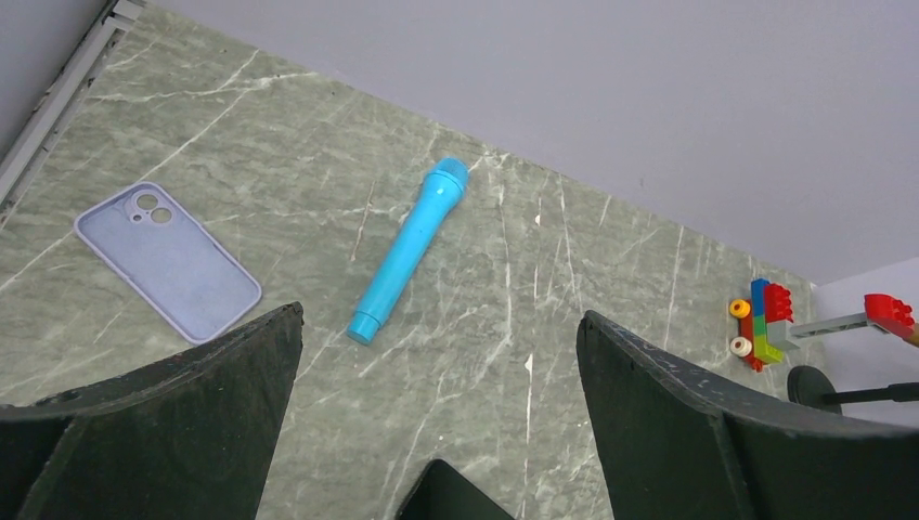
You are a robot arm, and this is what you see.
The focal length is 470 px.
**how much left or right till im lined up with the phone case at (139, 230)
No need to be exact. Don't use digits.**
Left: twenty-eight centimetres.

**What is the current distance between the fingertips and the blue toy microphone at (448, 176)? No need to be exact. Don't use digits.**
Forty centimetres.

**Determine the axial distance between the fingertips and the phone case at (139, 230). No need to be exact. Don't use digits.**
Twenty centimetres.

